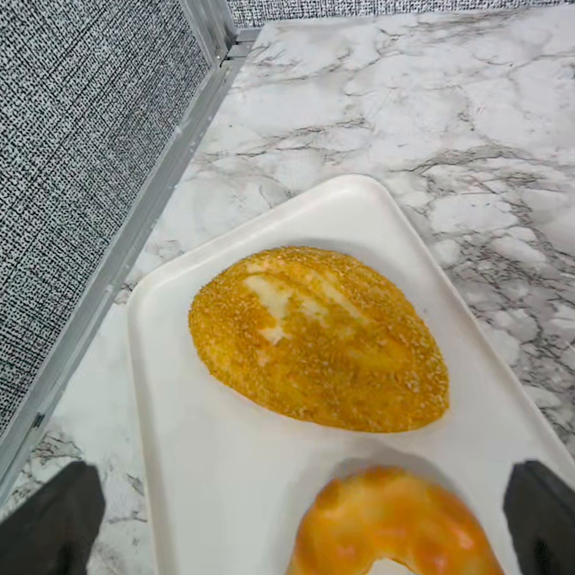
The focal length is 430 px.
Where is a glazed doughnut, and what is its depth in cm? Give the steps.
Position in the image: (381, 514)
Opposite edges: (296, 540), (487, 540)
Span in the image = 487 - 296 = 191 px
Real span ~ 8.9 cm
Depth = focal length * real span / span in the image = 430 * 8.9 / 191 = 20.0 cm
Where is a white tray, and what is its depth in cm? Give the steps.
Position in the image: (240, 466)
Opposite edges: (141, 430), (519, 384)
Span in the image = sqrt((519 - 141)**2 + (430 - 384)**2) = 381 px
Real span ~ 23.3 cm
Depth = focal length * real span / span in the image = 430 * 23.3 / 381 = 26.3 cm
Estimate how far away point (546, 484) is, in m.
0.079
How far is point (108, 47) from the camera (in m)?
0.432
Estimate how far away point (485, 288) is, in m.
0.282
